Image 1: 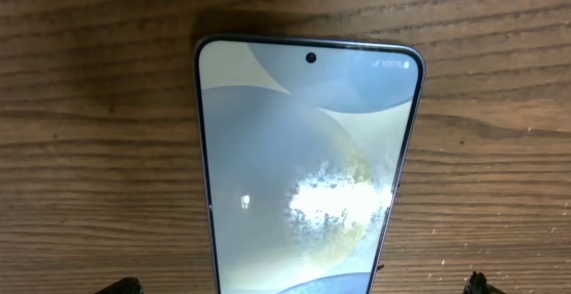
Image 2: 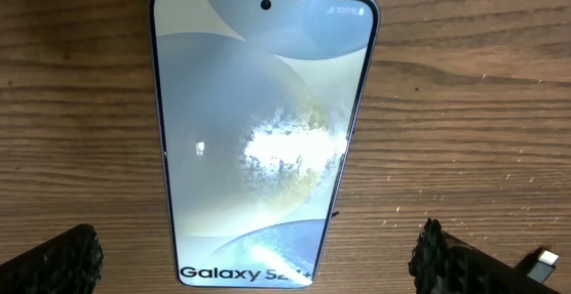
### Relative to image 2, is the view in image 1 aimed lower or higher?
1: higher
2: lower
1

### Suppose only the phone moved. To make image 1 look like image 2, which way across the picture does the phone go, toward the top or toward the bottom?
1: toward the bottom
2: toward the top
2

